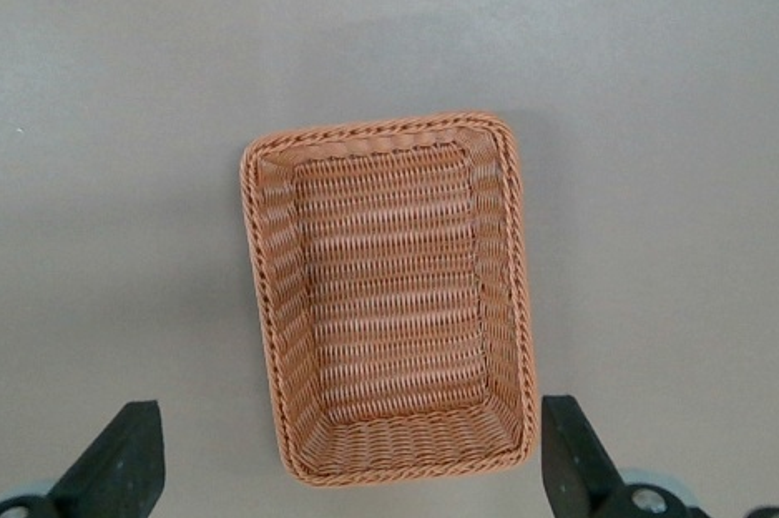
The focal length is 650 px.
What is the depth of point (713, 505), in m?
0.667
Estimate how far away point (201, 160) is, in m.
0.625
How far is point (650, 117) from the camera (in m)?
0.612
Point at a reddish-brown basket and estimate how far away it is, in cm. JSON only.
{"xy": [386, 243], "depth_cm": 63.0}
